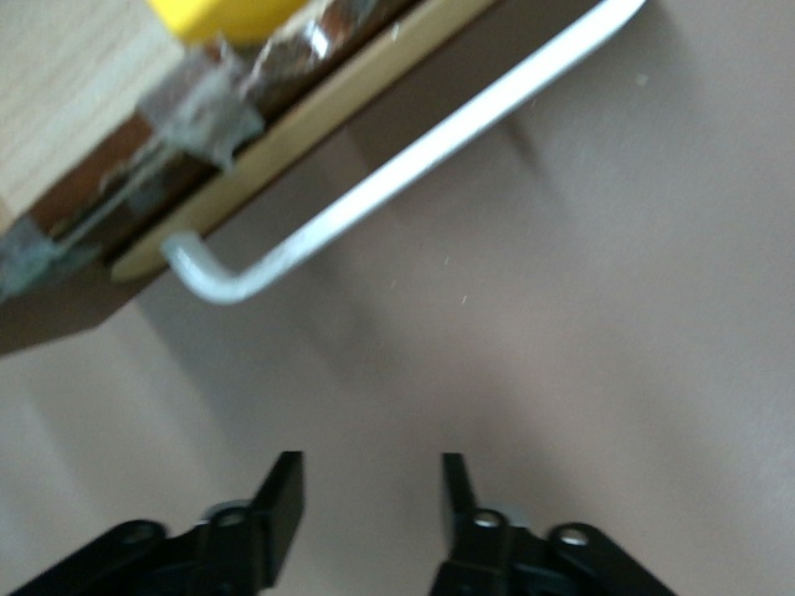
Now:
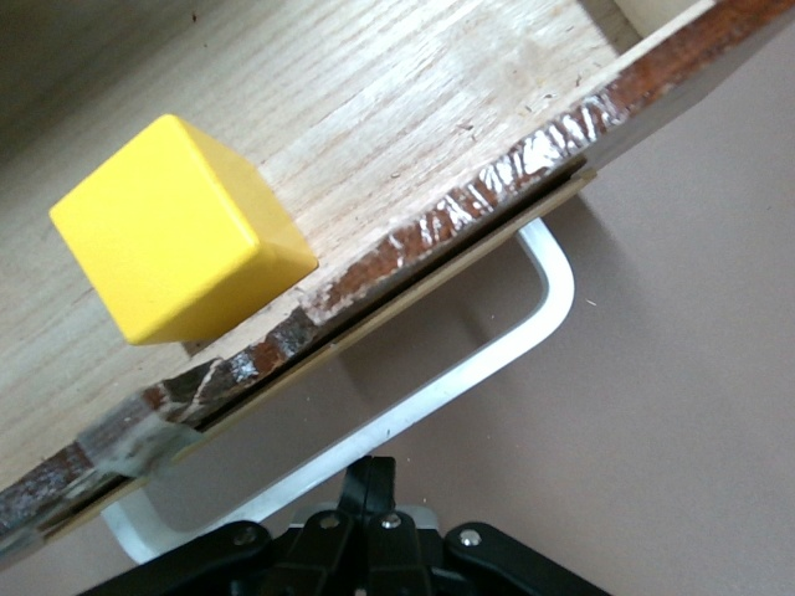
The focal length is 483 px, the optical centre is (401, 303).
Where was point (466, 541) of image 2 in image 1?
on the gripper
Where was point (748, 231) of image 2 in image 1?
out of view
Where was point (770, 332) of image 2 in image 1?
out of view
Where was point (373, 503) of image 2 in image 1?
on the gripper
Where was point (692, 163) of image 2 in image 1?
out of view
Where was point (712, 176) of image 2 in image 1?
out of view
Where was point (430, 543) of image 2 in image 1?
on the gripper
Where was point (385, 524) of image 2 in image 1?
on the gripper
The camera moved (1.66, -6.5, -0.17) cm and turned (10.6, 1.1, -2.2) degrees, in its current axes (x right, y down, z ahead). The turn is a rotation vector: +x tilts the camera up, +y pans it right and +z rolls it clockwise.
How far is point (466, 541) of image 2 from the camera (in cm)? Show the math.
In image 1: it moves with the camera, so can't triangulate
Depth by eye ≈ 10.5 cm
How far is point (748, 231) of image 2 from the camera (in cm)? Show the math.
In image 1: out of view, so can't triangulate
Depth by eye ≈ 26.3 cm
